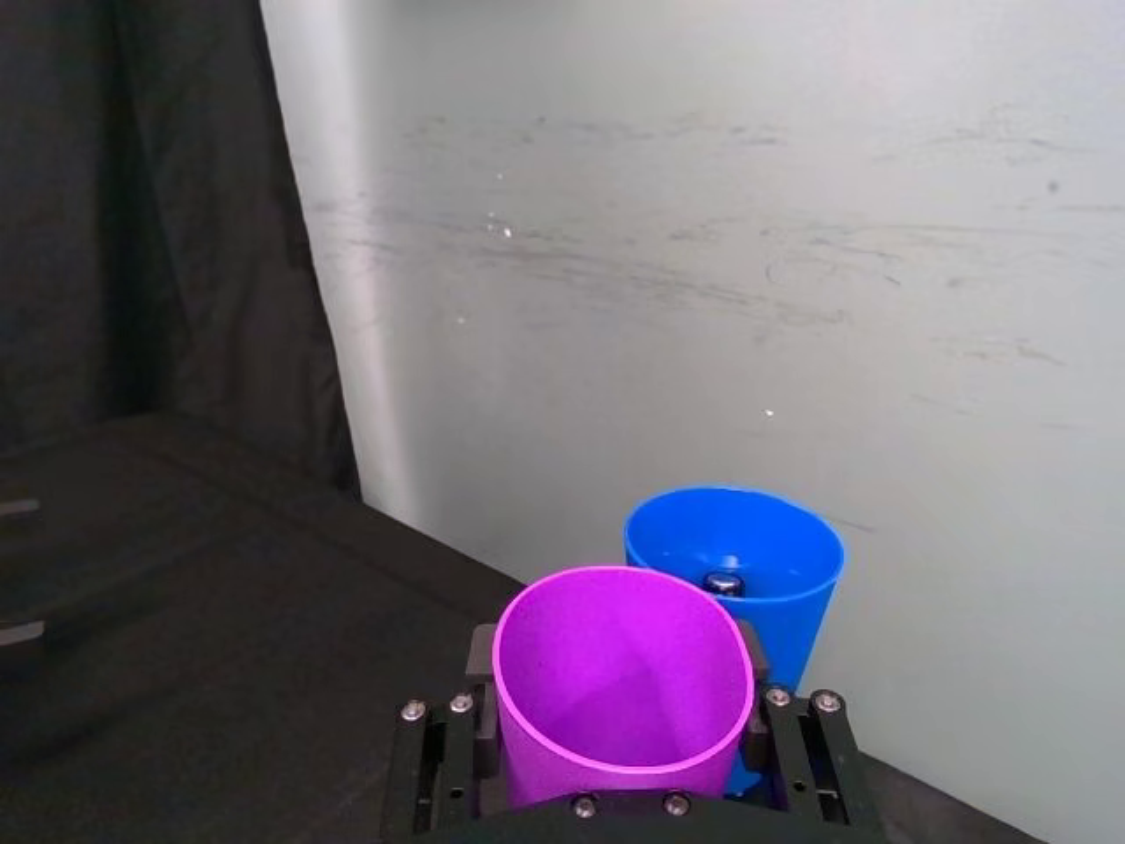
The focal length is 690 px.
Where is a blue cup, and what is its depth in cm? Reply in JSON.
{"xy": [747, 544], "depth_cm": 23.3}
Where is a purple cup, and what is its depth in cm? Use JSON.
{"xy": [619, 663], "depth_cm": 16.7}
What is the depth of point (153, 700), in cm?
38.1
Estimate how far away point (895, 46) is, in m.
0.490
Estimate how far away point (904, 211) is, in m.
0.521
